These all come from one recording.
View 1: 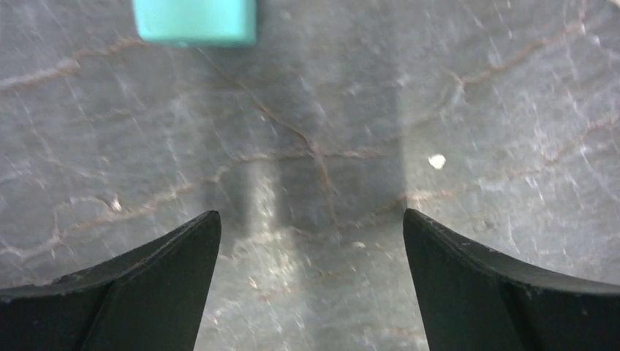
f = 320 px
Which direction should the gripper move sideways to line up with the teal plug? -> Left
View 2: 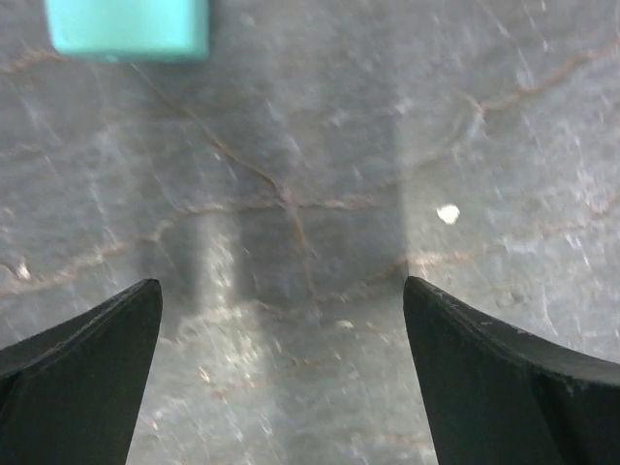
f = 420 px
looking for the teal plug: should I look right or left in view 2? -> Left
